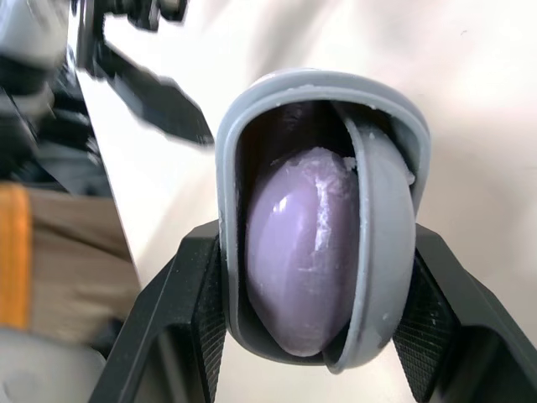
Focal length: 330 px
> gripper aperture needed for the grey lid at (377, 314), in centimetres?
4 centimetres.
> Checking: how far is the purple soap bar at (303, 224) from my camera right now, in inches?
2 inches.
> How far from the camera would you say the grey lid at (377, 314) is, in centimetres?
6 centimetres.
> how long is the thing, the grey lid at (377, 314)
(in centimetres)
6 centimetres.
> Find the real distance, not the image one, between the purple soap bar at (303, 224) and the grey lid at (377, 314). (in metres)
0.02 metres.
